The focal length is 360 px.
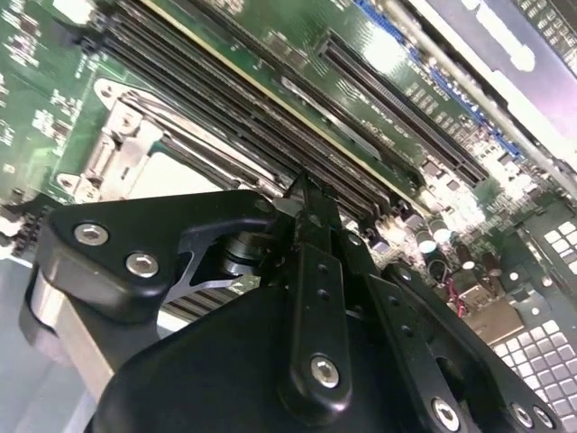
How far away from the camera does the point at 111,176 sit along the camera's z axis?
0.541ft

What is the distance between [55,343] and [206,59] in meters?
0.107

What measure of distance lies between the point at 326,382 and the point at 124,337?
0.129ft

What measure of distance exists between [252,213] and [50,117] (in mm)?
113

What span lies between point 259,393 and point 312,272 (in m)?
0.035

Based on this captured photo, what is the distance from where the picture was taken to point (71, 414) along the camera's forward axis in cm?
17.3

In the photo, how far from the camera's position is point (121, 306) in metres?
0.068

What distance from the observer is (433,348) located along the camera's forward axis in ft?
0.334

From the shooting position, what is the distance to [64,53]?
0.457ft

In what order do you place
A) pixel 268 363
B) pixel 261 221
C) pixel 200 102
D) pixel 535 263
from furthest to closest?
pixel 535 263 → pixel 200 102 → pixel 261 221 → pixel 268 363

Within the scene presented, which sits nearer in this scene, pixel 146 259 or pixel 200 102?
pixel 146 259

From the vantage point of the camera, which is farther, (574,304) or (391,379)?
(574,304)

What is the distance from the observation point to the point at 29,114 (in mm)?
155

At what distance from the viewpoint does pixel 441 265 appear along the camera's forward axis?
0.601ft

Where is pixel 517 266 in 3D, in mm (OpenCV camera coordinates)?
(119, 27, 183)

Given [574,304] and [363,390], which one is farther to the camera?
[574,304]

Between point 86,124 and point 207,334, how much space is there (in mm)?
131

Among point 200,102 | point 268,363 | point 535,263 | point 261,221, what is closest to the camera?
point 268,363

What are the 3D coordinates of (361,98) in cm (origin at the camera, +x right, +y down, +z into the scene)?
(3.0, -4.7, 14.4)

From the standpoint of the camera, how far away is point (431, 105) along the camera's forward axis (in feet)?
0.476

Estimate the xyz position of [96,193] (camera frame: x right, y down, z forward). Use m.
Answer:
(-0.093, -0.010, 0.172)

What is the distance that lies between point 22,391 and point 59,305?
13.9 centimetres

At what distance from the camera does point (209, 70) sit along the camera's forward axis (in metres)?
0.138
